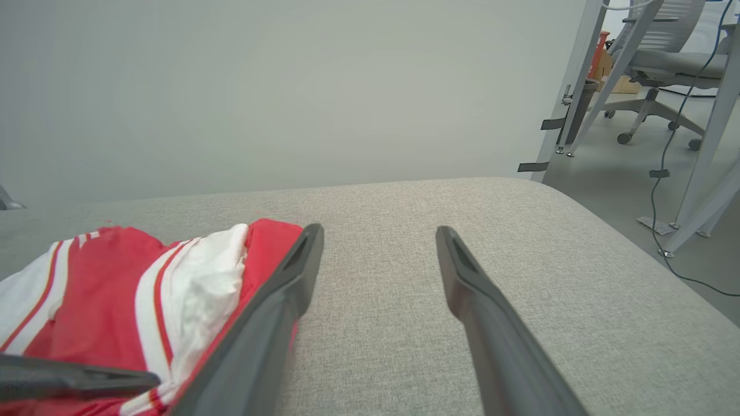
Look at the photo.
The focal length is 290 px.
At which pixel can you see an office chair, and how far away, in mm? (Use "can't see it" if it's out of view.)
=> (665,63), 1267 millimeters
